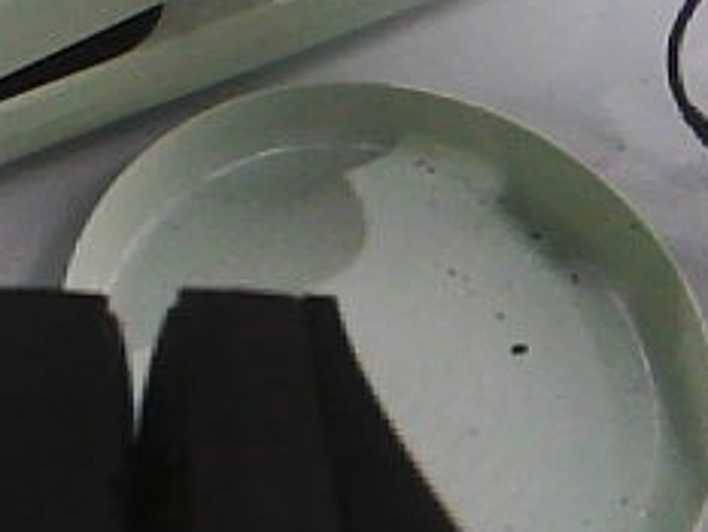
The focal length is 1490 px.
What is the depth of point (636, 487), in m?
0.41
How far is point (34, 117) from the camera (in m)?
0.43
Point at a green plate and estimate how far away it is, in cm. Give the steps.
Location: (530, 338)
Endpoints: (168, 134), (706, 500)
Size in the image = sqrt((706 - 168)**2 + (500 - 134)**2) = 651 px
Actual size ~ 18.1 cm
Distance from the camera = focal length * actual size / size in the image = 1490 * 18.1 / 651 = 41.4 cm
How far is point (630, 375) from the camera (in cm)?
43.4
